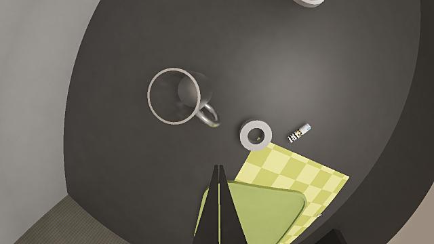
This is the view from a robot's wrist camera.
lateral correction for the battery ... Right: 16 cm.
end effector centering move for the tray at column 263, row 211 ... Right: 12 cm and down: 29 cm.
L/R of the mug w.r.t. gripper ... Left.
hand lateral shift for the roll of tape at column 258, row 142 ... Right: 8 cm.
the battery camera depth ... 28 cm.
